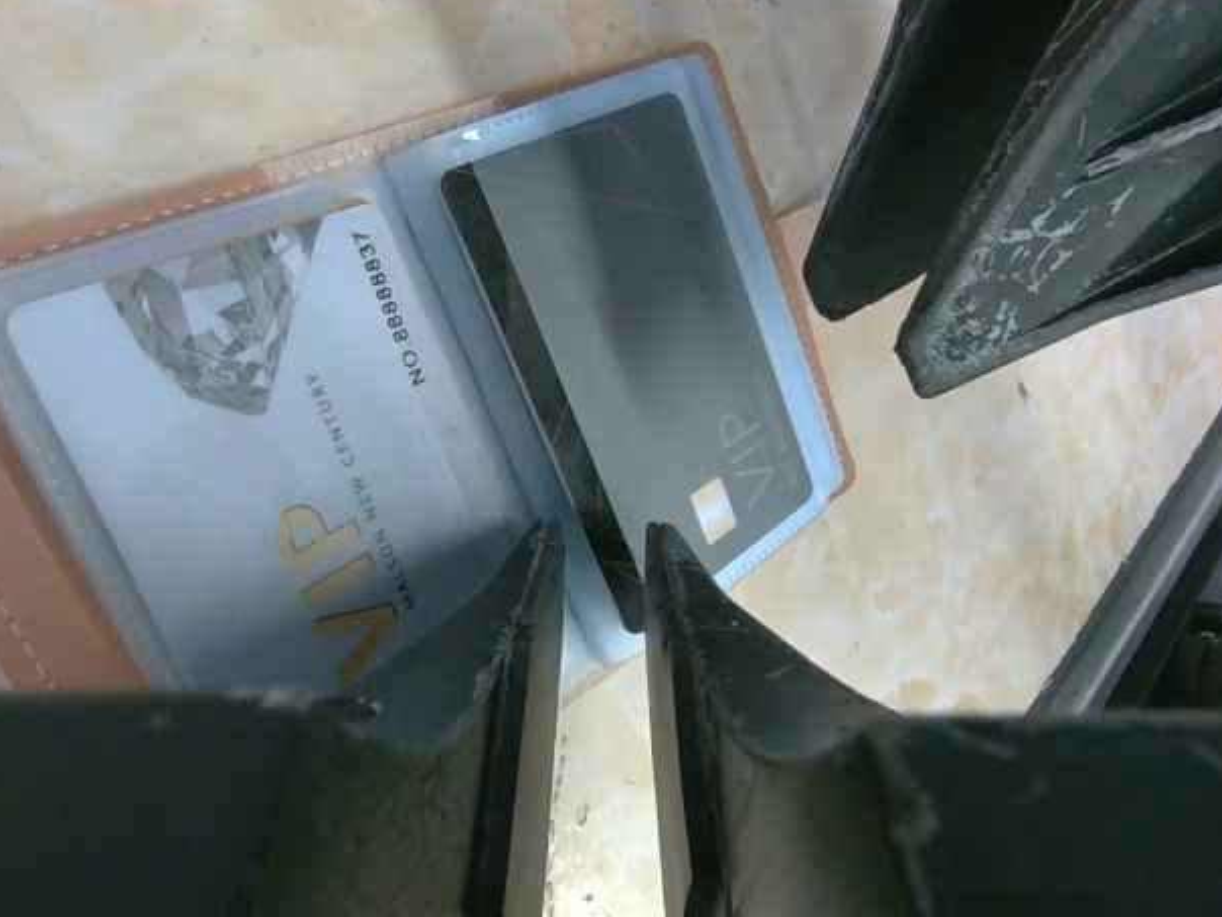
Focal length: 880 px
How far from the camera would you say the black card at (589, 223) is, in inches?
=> 6.0
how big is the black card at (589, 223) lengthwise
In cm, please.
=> 8.4
